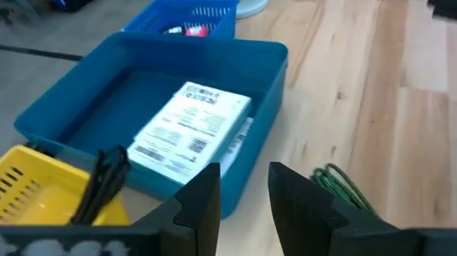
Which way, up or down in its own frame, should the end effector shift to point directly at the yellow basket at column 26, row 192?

down

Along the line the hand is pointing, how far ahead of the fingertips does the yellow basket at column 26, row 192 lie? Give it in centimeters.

~15.7 centimeters

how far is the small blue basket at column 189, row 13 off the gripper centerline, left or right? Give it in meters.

left by 0.064 meters

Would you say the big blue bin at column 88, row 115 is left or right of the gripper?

left

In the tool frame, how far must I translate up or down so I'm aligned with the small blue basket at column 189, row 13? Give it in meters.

up by 0.078 meters

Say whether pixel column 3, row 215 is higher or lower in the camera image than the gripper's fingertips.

lower

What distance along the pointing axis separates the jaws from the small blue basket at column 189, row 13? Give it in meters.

~0.378 meters

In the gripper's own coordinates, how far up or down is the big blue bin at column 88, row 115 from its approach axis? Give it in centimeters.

down by 5.4 centimeters

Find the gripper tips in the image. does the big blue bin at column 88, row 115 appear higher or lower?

higher

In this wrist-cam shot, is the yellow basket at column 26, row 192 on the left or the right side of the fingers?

left

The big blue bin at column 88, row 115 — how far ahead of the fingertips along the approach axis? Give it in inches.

~9.9 inches

